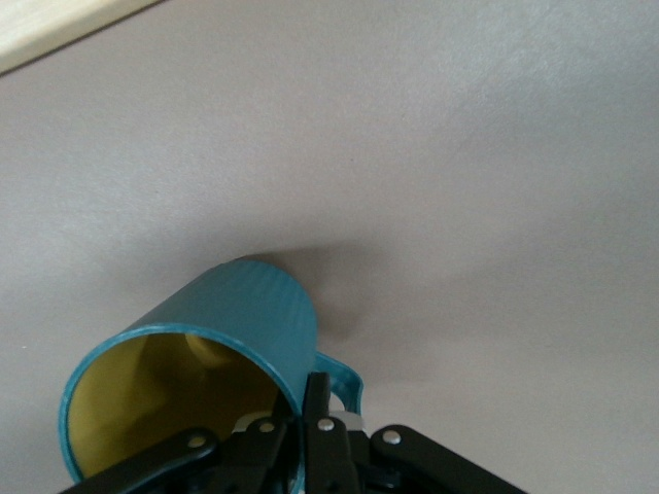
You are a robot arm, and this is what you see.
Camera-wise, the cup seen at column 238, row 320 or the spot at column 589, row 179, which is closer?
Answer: cup seen at column 238, row 320
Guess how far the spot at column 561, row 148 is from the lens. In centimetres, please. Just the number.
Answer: 19.5
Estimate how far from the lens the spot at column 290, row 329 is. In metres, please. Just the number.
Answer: 0.164
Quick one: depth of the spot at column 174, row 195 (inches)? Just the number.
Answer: 8.4
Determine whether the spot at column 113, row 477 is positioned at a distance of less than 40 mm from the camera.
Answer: No
